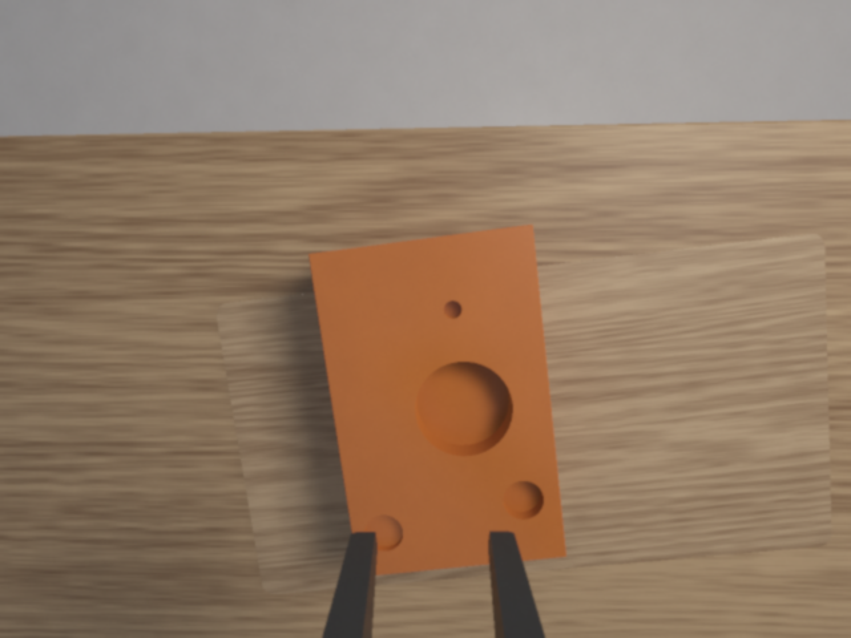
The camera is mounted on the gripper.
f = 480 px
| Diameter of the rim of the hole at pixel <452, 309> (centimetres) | 1 |
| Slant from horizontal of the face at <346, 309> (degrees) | 0 |
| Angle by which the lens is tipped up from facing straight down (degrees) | 7 |
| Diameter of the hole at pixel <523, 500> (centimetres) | 2 |
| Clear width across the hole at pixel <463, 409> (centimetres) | 5 |
